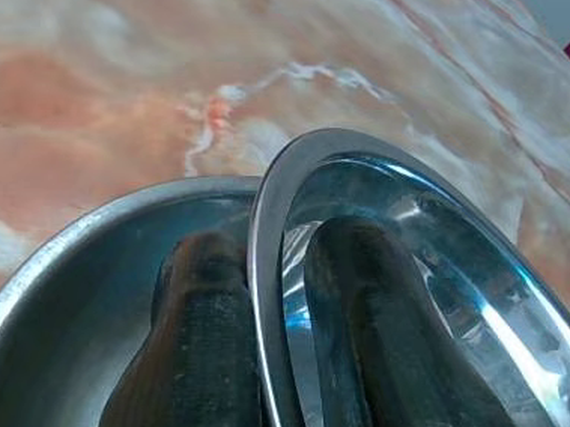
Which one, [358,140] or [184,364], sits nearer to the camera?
[184,364]

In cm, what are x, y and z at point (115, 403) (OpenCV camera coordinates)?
(-1.8, 2.0, 6.2)

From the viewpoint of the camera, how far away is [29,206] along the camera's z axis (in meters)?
0.17

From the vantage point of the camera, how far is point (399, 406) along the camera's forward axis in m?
0.06

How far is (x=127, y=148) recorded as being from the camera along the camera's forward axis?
20.9cm

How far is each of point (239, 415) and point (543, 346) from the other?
0.514ft

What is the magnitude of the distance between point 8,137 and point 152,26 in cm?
10.7

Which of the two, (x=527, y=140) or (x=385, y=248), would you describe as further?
(x=527, y=140)

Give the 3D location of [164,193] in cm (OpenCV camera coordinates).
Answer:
(-3.5, -0.6, 17.3)

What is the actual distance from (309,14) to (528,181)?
16.0cm

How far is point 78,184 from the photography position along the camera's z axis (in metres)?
0.19

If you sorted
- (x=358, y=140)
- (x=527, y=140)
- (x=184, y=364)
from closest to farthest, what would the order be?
(x=184, y=364) < (x=358, y=140) < (x=527, y=140)

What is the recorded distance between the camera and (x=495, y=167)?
35.3cm

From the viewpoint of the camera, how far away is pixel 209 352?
65 mm

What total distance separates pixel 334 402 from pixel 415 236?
113 millimetres

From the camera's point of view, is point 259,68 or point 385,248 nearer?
point 385,248

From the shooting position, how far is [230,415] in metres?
0.06

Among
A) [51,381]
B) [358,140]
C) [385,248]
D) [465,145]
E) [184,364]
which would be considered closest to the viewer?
[184,364]

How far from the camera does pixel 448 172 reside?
318 mm

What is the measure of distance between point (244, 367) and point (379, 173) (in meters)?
0.10

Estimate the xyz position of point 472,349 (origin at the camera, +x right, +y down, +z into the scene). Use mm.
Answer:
(57, 42, 191)

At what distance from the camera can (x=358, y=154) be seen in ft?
0.47
